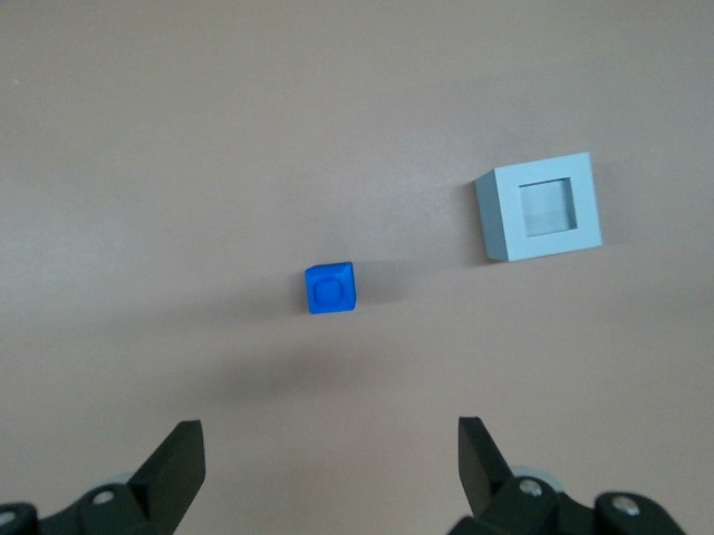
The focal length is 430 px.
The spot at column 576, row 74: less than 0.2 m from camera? Nope
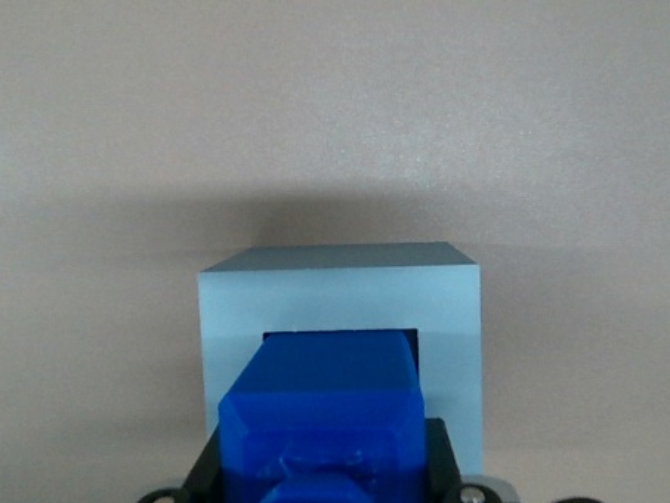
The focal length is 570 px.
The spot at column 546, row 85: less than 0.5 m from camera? Yep
